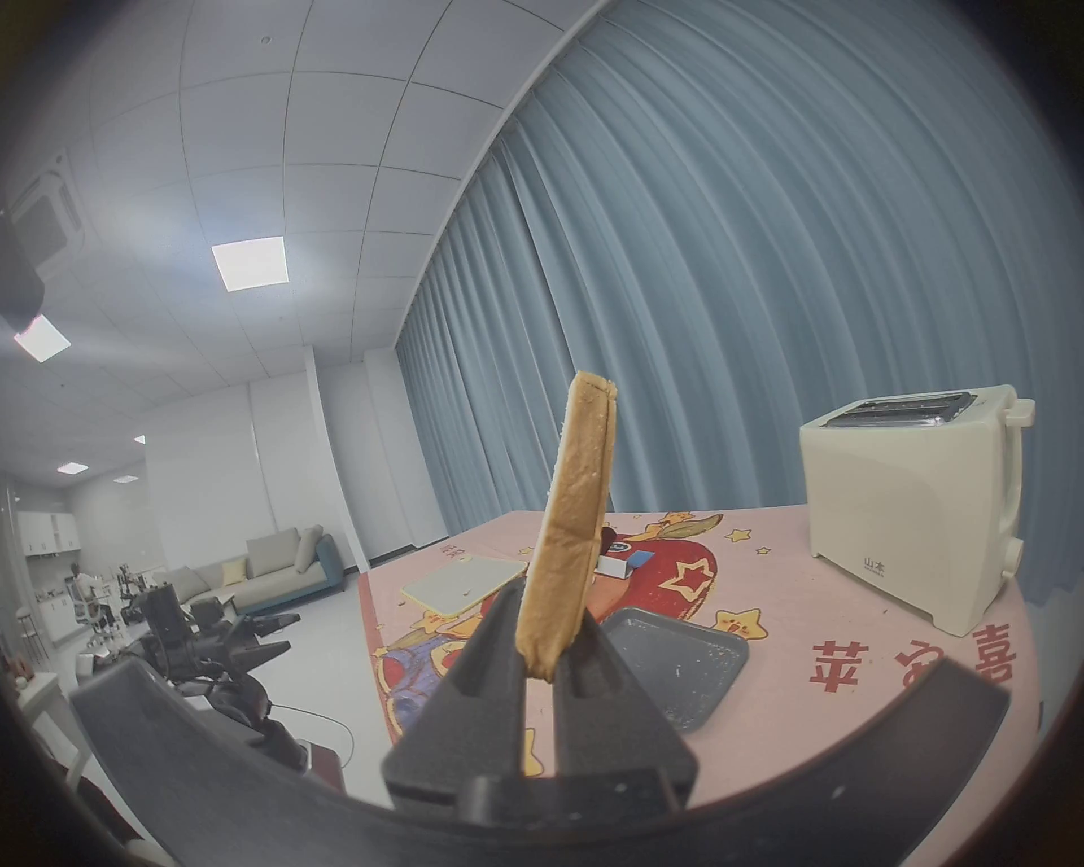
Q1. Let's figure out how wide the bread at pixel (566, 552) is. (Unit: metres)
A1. 0.014 m or so.

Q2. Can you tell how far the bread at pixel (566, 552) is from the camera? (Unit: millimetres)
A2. Roughly 65 mm.

